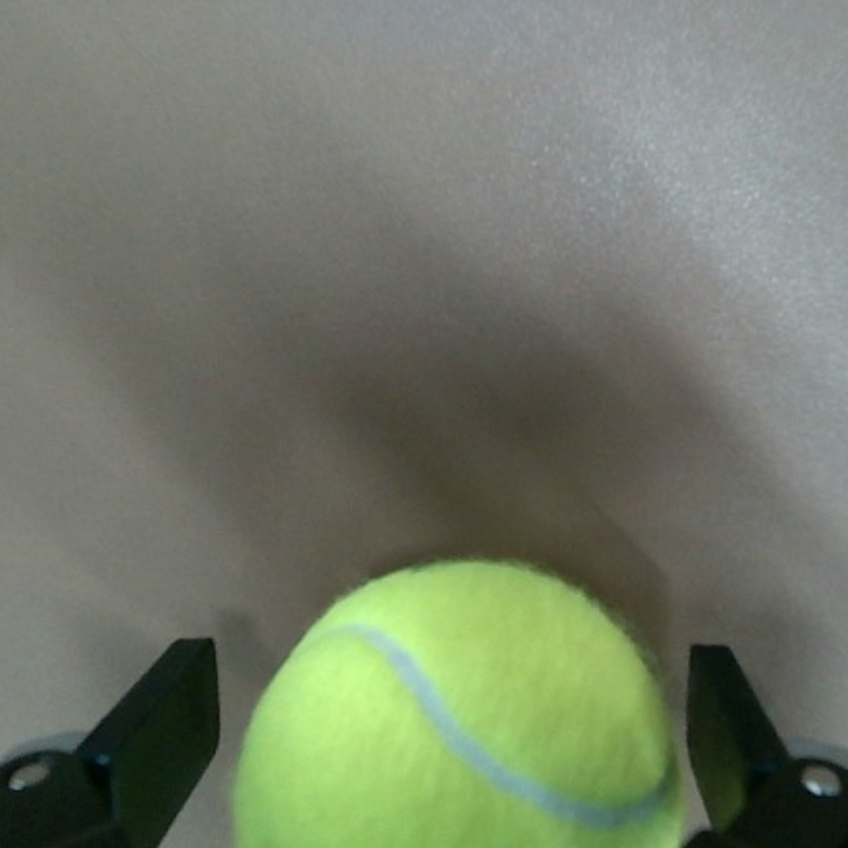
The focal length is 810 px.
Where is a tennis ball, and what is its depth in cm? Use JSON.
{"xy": [463, 716], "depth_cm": 11.7}
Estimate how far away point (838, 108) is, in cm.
13.7
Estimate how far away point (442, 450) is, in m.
0.151
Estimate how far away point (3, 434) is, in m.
0.157
